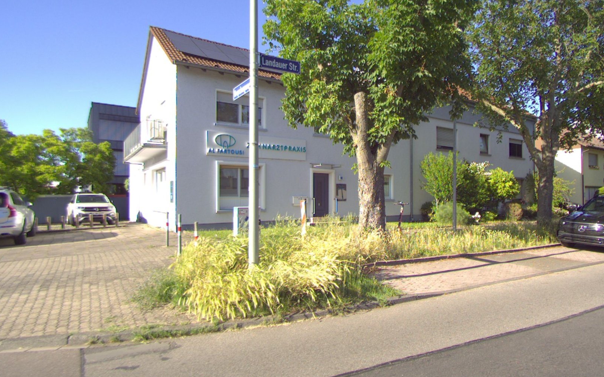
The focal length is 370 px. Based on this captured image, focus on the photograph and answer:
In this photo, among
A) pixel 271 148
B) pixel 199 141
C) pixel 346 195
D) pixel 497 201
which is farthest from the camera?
pixel 497 201

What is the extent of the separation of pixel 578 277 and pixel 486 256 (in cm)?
237

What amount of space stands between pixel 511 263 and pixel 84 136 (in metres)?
28.9

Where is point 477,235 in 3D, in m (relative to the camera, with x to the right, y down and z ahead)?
(5.20, 1.32, 10.49)

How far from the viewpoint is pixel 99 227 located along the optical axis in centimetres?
1590

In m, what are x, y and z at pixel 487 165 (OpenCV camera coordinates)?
(12.87, -1.52, 24.55)

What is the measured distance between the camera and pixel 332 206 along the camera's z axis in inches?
693

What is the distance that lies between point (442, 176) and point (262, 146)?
954 centimetres

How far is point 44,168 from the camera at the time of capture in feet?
78.4

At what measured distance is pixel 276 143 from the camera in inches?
631

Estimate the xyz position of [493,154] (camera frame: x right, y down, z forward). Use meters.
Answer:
(13.49, -2.33, 24.94)

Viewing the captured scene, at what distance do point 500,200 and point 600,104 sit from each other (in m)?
11.3

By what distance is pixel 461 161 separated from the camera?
22.8m

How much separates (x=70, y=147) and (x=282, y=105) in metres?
23.3

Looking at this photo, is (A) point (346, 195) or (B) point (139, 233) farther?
(A) point (346, 195)

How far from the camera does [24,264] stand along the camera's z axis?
8.24 m

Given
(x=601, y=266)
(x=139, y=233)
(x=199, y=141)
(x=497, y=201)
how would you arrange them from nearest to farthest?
(x=601, y=266), (x=139, y=233), (x=199, y=141), (x=497, y=201)

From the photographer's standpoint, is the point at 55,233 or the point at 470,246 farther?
the point at 55,233

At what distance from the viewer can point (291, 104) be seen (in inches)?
423

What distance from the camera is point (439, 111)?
2179 centimetres

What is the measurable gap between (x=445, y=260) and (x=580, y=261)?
3.27 m

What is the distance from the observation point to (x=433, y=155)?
1999 centimetres

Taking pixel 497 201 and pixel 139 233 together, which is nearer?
pixel 139 233
